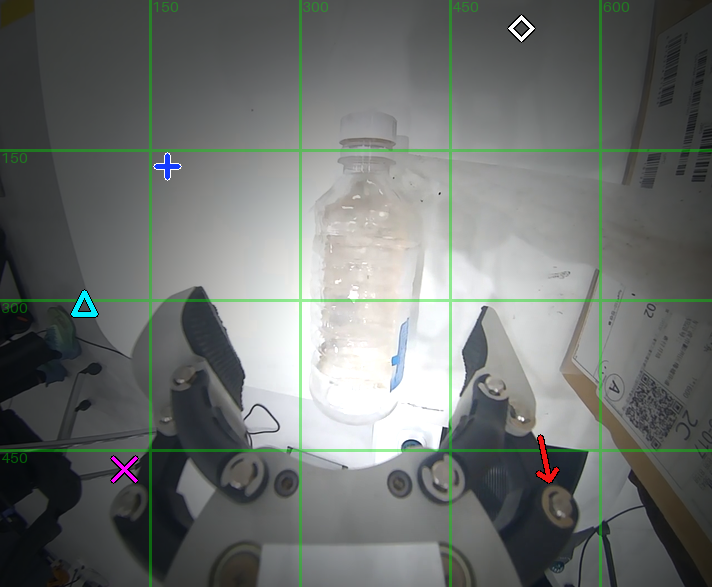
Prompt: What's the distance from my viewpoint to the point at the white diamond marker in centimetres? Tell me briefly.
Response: Looks like 12.9 cm.

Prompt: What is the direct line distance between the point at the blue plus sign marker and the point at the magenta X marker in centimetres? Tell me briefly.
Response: Looks like 218.5 cm.

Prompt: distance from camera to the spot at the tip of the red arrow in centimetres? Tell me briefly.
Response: Close to 6.9 cm.

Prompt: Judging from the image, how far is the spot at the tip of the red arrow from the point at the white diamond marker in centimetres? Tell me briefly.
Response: 21.0 cm or so.

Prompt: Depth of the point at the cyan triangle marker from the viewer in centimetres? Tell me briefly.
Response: About 115.8 cm.

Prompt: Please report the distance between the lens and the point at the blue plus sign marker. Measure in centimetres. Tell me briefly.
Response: Roughly 20.3 cm from the viewpoint.

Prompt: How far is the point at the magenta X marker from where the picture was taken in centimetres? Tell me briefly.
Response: Roughly 154.5 cm.

